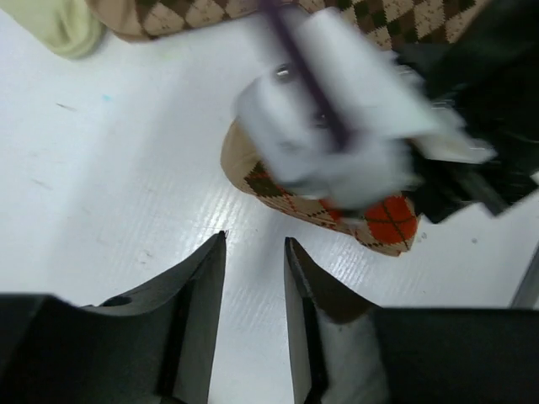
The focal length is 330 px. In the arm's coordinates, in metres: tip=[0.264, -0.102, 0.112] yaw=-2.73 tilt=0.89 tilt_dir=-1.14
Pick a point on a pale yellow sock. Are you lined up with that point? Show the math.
Pale yellow sock: pixel (64, 24)
Spot straight below the gripper: (266, 228)
Gap right in the image ≈ -0.151 m
Gap up in the image ≈ 0.151 m
Image right, in the arm's axes = (cos(yaw), sin(yaw)) = (cos(-2.73), sin(-2.73)) = (-0.916, -0.400)
Image up, in the arm's axes = (-sin(yaw), cos(yaw)) = (0.400, -0.916)
Move = gap right × image right + gap up × image up = -0.151 × (-0.916, -0.400) + 0.151 × (0.400, -0.916) = (0.199, -0.078) m
Goal = tip + move = (0.264, -0.102) + (0.199, -0.078) = (0.463, -0.180) m
Distance to move = √(0.199² + (-0.078)²) = 0.214 m
Lined up (within 0.02 m)? 0.214 ≥ 0.02, so no
